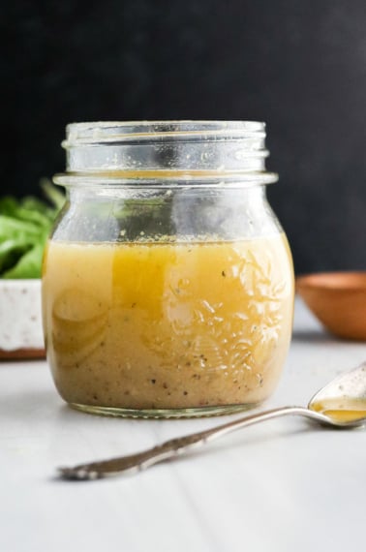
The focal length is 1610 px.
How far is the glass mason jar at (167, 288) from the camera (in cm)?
52.9
